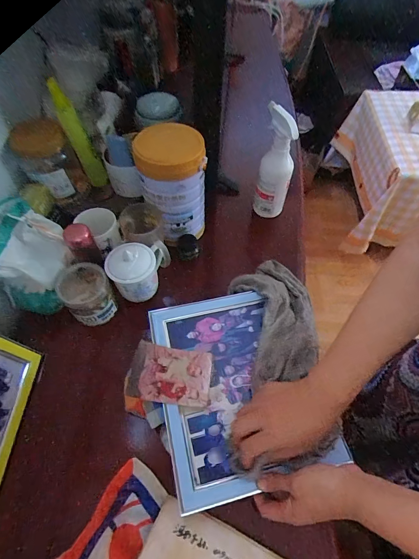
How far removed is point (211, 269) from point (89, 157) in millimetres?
512

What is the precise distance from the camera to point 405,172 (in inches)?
42.99

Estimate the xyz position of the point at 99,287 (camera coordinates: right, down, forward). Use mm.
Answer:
(-190, 14, 535)

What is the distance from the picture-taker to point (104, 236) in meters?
0.574

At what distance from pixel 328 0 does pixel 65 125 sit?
172.9cm

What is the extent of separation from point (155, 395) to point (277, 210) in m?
0.474

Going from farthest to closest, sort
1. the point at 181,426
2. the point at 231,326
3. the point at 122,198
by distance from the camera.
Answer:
the point at 122,198 > the point at 231,326 > the point at 181,426

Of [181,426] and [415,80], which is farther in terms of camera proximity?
[415,80]

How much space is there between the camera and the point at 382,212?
1186mm

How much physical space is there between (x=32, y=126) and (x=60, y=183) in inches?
4.00

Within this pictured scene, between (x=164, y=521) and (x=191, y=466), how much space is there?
7.2 cm

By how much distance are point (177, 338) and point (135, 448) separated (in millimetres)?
176

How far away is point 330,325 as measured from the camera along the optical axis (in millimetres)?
1370

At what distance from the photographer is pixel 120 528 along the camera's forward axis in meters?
0.410

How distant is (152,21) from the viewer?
2.619 ft

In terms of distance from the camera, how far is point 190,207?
1.984ft

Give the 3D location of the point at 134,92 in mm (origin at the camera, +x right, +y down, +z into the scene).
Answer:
(-225, -560, 928)

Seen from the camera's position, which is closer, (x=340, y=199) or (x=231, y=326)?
(x=231, y=326)

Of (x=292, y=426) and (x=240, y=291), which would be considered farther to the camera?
(x=240, y=291)

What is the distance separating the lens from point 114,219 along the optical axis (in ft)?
1.958

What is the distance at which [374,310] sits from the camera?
1.247ft

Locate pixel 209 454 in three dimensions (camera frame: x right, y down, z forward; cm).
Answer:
(0.0, 24.6, 43.8)

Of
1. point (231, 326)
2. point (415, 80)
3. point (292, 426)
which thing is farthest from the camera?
point (415, 80)
